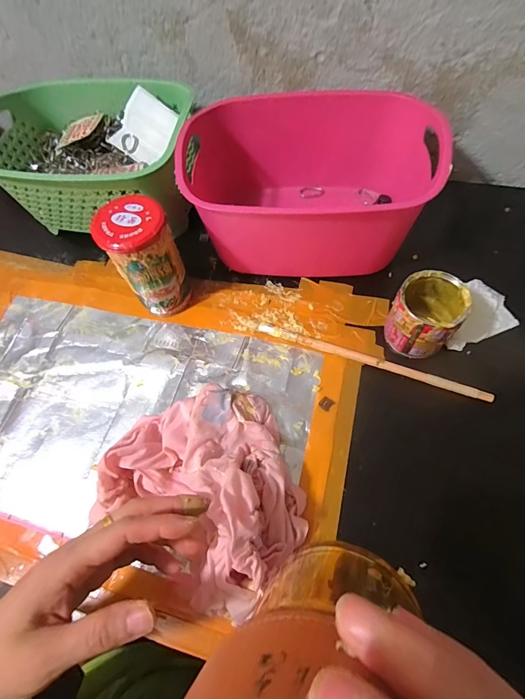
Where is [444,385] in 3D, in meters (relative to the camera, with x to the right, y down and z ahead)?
(0.187, 0.037, 0.358)

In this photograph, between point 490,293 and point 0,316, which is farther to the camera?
point 0,316

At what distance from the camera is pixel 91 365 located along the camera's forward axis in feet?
1.296

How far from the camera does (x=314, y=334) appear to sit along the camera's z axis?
395mm

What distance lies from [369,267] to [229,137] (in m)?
0.226

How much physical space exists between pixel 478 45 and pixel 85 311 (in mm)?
534

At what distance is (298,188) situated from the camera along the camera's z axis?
1.604ft

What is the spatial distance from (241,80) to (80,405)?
1.507ft

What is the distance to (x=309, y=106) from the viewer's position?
1.344ft

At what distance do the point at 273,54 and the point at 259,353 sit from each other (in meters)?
0.372

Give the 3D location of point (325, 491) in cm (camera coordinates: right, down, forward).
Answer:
(5.8, 13.3, 32.6)

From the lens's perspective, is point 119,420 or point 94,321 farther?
point 94,321

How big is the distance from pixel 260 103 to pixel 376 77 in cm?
15.4

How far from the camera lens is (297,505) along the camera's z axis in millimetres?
309

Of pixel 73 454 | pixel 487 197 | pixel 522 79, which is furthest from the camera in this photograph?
pixel 487 197

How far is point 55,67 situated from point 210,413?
555mm

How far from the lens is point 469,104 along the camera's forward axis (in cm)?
42.9

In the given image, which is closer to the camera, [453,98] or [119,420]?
[119,420]

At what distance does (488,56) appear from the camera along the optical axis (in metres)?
0.385

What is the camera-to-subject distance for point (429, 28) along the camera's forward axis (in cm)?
37.7

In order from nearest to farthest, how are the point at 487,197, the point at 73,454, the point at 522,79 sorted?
1. the point at 73,454
2. the point at 522,79
3. the point at 487,197

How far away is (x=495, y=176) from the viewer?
494mm

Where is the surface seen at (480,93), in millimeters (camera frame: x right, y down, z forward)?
(260, -305, 417)
